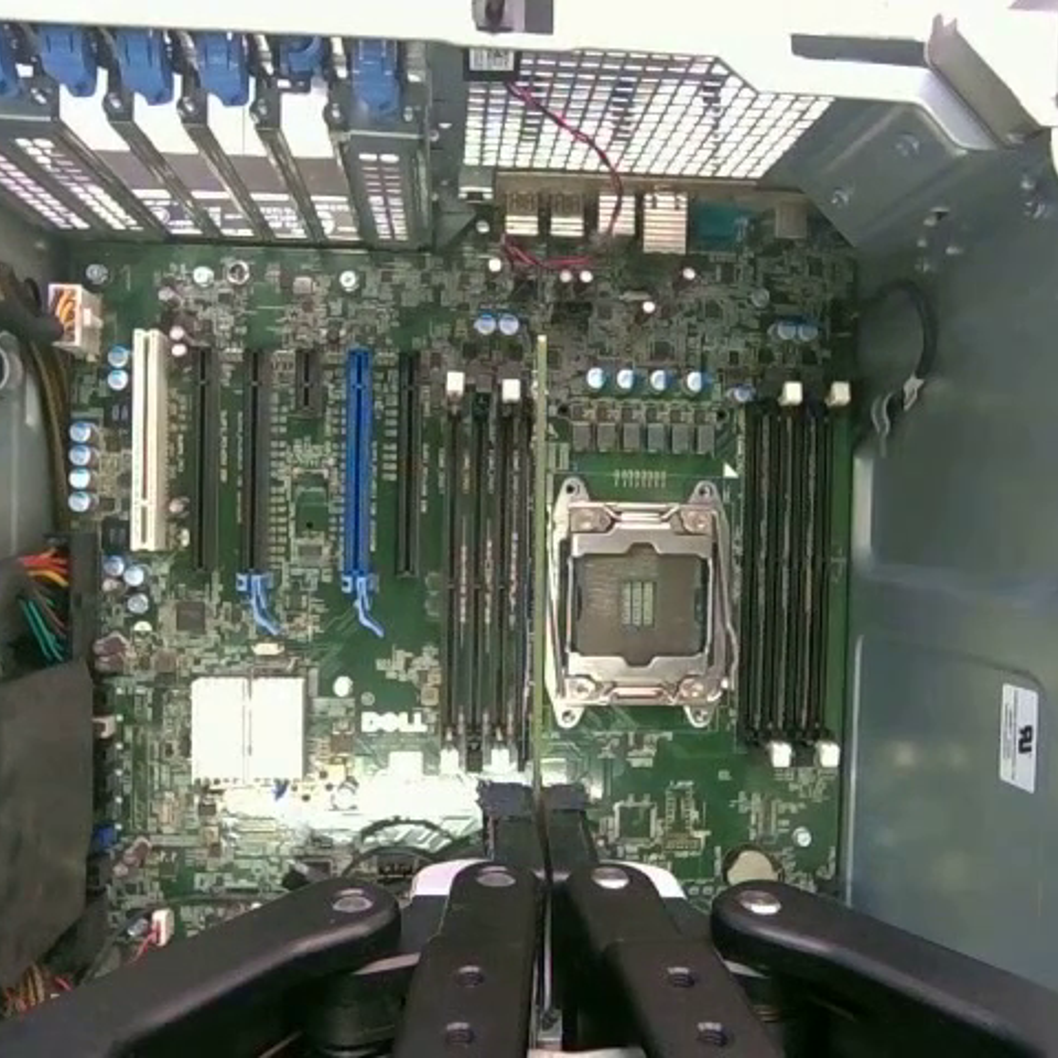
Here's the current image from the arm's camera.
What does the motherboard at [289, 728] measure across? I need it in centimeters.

30.3 cm.

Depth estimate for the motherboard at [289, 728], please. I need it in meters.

0.346 m.

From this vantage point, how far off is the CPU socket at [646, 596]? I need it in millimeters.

359 mm.

